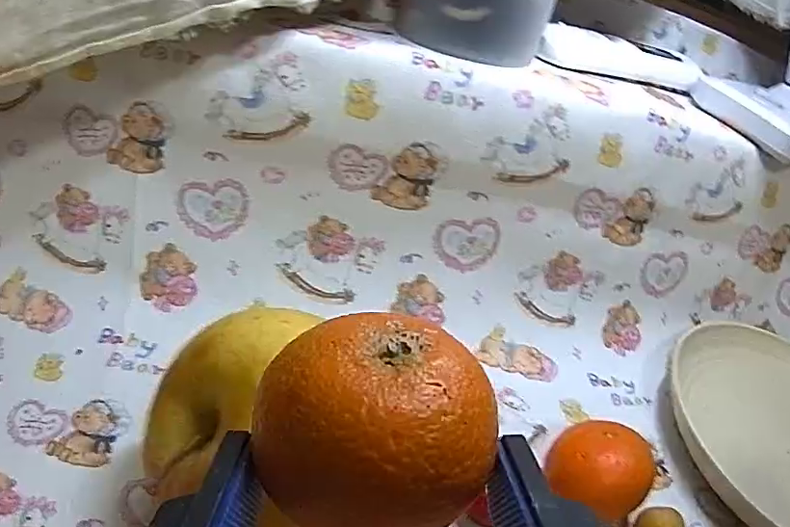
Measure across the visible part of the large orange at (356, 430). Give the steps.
Real span: about 4.3 cm
Edge pixels: (252, 430), (497, 430)
Apparent span = 497 - 252 = 245 px
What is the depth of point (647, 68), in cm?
31.7
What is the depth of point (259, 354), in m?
0.168
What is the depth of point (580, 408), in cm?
29.7
